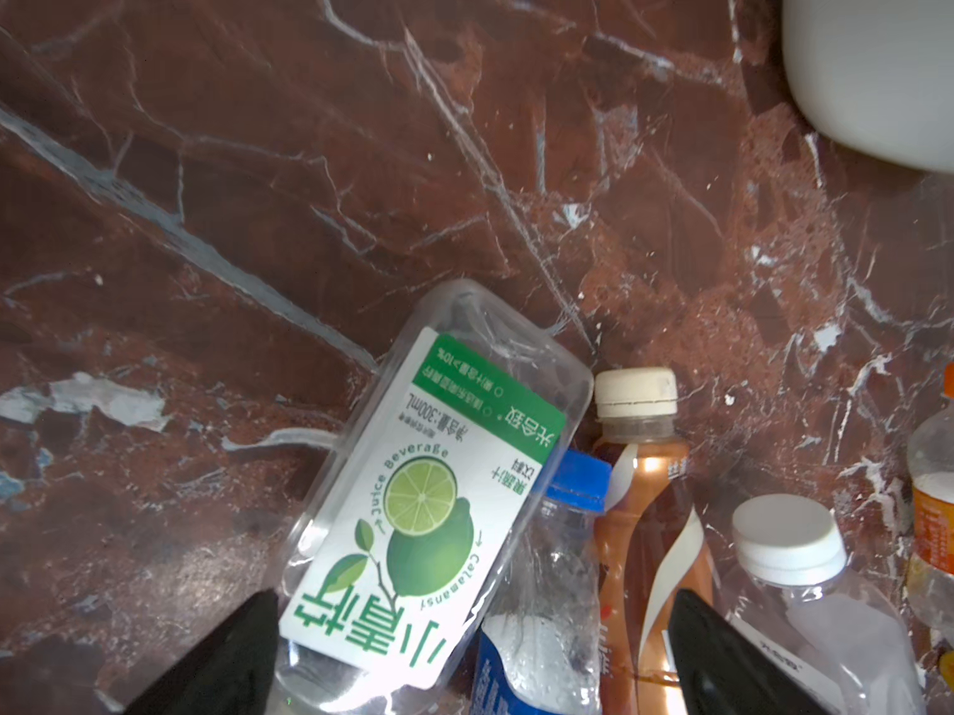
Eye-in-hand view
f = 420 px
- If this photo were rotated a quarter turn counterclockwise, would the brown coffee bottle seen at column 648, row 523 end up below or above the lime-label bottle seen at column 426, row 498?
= above
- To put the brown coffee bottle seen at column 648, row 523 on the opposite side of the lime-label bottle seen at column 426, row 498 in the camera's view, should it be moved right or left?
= left
